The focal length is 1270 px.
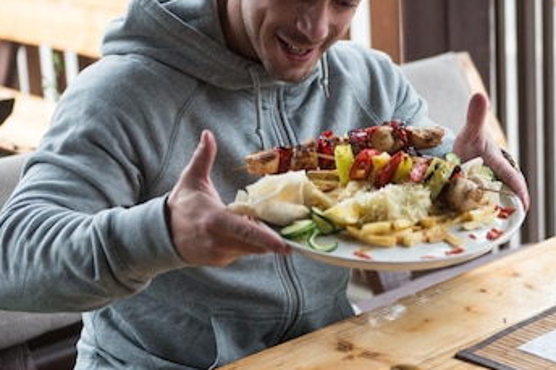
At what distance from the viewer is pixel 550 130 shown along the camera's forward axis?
10.8ft

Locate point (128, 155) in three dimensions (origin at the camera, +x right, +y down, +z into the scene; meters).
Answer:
(-0.21, -0.04, 1.79)

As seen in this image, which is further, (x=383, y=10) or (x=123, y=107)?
(x=383, y=10)

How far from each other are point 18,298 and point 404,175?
0.53 meters

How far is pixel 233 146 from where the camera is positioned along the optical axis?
190 centimetres

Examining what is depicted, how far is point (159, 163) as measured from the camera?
1826 mm

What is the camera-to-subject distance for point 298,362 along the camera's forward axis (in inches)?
65.1

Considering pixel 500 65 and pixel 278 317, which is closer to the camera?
pixel 278 317

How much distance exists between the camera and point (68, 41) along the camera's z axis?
4390 mm

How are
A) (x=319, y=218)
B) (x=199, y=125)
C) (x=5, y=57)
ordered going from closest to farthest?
(x=319, y=218)
(x=199, y=125)
(x=5, y=57)

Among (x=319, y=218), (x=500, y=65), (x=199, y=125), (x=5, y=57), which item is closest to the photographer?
(x=319, y=218)

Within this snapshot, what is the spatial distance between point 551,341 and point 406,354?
0.63 feet

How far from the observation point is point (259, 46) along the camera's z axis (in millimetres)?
1852

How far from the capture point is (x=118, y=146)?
1.77 metres

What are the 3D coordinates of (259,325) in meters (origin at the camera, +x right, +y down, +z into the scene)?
(-0.03, 0.21, 1.90)

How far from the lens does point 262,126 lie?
6.40 feet

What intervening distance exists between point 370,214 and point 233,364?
268 millimetres

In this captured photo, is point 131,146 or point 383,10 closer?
point 131,146

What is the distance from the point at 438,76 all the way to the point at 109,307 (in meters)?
1.11

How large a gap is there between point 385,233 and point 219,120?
1.42ft

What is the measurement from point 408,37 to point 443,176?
5.74ft

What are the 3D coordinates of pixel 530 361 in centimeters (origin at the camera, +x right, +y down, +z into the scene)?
(32, 22, 161)

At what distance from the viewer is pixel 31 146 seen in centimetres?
358
